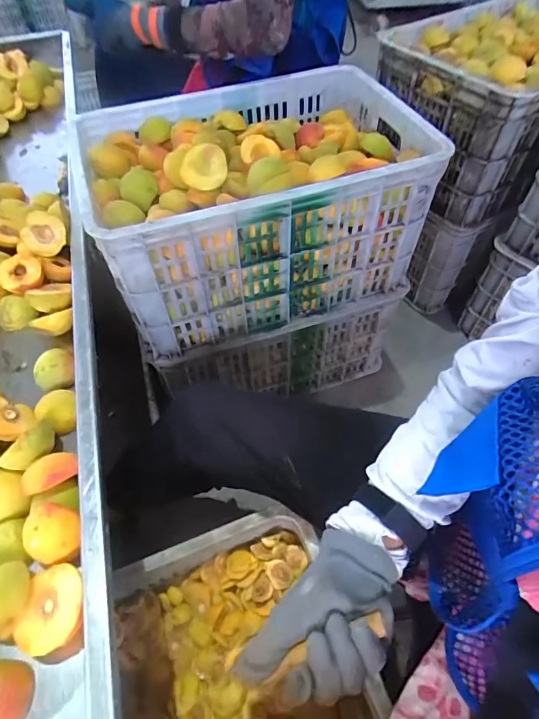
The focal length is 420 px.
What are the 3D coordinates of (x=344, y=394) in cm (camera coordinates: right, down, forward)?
(17.8, 8.4, 98.8)

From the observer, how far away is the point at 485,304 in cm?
97.3

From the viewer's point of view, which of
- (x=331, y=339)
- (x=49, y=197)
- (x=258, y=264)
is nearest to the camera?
(x=258, y=264)

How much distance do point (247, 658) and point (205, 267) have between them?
467 millimetres

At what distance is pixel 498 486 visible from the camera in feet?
0.845

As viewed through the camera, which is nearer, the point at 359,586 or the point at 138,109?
the point at 359,586

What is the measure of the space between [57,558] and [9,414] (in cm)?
18.6

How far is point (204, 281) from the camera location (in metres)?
0.601

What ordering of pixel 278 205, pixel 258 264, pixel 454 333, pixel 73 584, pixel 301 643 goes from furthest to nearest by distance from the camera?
pixel 454 333 → pixel 258 264 → pixel 278 205 → pixel 73 584 → pixel 301 643

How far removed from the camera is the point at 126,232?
1.653 feet

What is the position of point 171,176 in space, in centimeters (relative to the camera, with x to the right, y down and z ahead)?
(-14.0, -26.0, 59.2)

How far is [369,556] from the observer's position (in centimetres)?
35.0

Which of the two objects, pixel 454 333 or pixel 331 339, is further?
pixel 454 333

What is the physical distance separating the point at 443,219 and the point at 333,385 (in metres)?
0.427

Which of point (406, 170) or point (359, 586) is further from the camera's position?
point (406, 170)

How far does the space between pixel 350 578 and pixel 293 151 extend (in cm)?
55.5

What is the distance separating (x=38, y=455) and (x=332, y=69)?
2.490 feet

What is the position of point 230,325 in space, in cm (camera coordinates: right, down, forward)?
(-6.8, -5.8, 71.3)

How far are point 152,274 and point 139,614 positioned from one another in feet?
1.506

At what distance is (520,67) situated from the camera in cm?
77.4

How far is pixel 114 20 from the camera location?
0.586m

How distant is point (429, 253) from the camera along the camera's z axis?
3.155 feet

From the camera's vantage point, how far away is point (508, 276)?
2.939 ft
